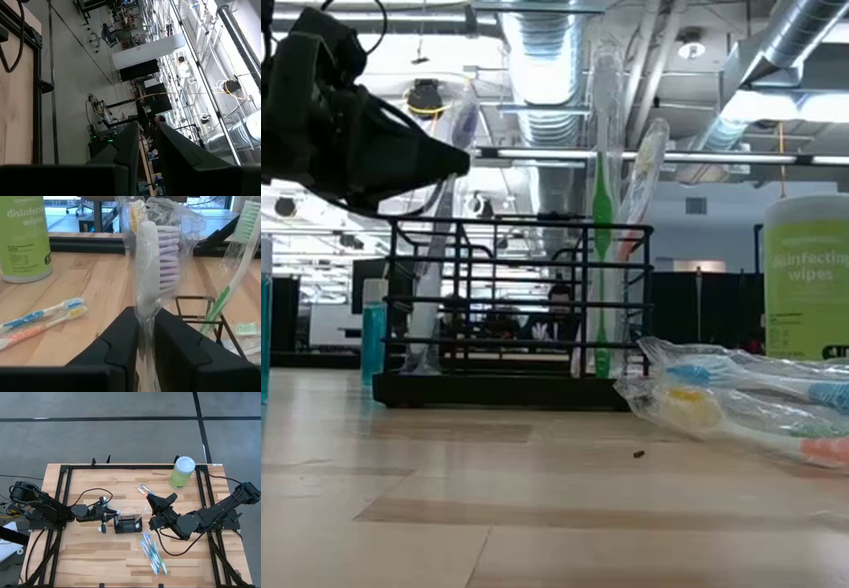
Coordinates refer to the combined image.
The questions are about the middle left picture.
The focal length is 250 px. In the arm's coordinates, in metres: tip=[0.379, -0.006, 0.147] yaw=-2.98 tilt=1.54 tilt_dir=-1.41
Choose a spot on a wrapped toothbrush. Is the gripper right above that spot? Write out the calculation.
Wrapped toothbrush: pixel (149, 255)
Where the gripper would land: (145, 315)
Gap right in the image ≈ 0.000 m
Gap up in the image ≈ 0.003 m
Image right, in the arm's axes = (cos(yaw), sin(yaw)) = (cos(-2.98), sin(-2.98)) = (-0.987, -0.161)
Image up, in the arm's axes = (-sin(yaw), cos(yaw)) = (0.161, -0.987)
Move = gap right * image right + gap up * image up = 0.000 * (-0.987, -0.161) + 0.003 * (0.161, -0.987) = (0.000, -0.003) m
Goal = tip + move = (0.379, -0.006) + (0.000, -0.003) = (0.379, -0.009) m
Distance to move = sqrt(0.000^2 + (-0.003)^2) = 0.003 m
Lined up (within 0.02 m)? 0.003 < 0.02, so yes
